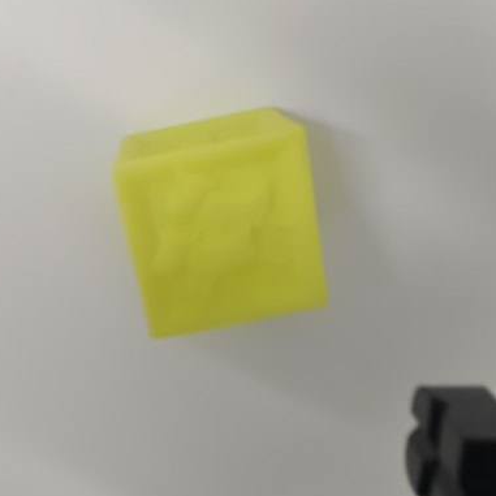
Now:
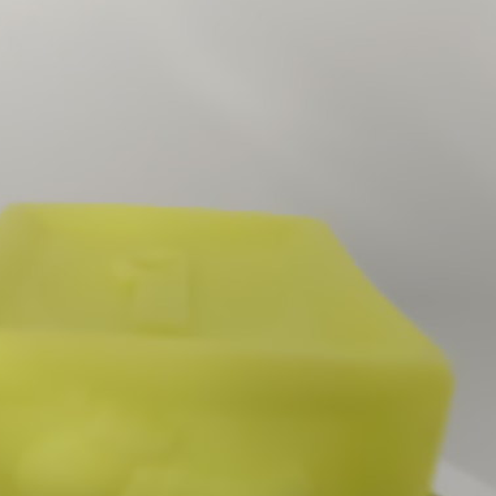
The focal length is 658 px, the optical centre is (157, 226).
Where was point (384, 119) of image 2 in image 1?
[490, 69]
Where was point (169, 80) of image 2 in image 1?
[207, 89]
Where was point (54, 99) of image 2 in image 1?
[72, 148]
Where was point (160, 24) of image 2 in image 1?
[180, 23]
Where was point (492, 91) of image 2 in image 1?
out of view
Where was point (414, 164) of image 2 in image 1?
out of view
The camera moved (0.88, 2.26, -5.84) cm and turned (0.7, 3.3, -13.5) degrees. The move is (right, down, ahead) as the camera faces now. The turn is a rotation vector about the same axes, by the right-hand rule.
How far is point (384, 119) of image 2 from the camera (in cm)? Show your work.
In image 1: (490, 69)
Lens distortion: small
With the camera's turn undone = (490, 69) rotated by (-0.7, -3.3, 13.5) degrees = (469, 157)
Shift in x = 469 - 384 = 85 px
Pixels from centre = 469 - 157 = 312 px
Depth = (focal length * move right - pixels from centre * move ahead) / shift = (658 * 0.88 - 312 * (-5.84)) / 85 = (579.04 - (-1822.08)) / 85 = 2401.12 / 85 = 28.2 cm
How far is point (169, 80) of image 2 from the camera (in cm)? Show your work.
In image 1: (207, 89)
Lens distortion: small
With the camera's turn undone = (207, 89) rotated by (-0.7, -3.3, 13.5) degrees = (199, 109)
Shift in x = 199 - 169 = 30 px
Pixels from centre = 199 - 157 = 42 px
Depth = (focal length * move right - pixels from centre * move ahead) / shift = (658 * 0.88 - 42 * (-5.84)) / 30 = (579.04 - (-245.28)) / 30 = 824.32 / 30 = 27.5 cm
